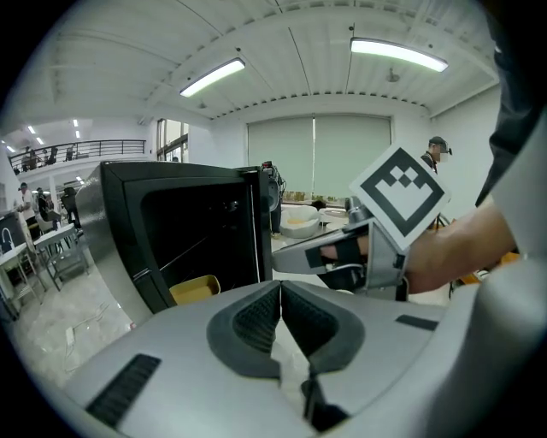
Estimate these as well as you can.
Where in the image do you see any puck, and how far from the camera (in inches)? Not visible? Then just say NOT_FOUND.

NOT_FOUND

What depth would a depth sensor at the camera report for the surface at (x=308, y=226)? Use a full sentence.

Along the camera's viewing axis, the surface at (x=308, y=226) is 89.5 inches out.

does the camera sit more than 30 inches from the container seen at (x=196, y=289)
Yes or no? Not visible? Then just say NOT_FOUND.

no

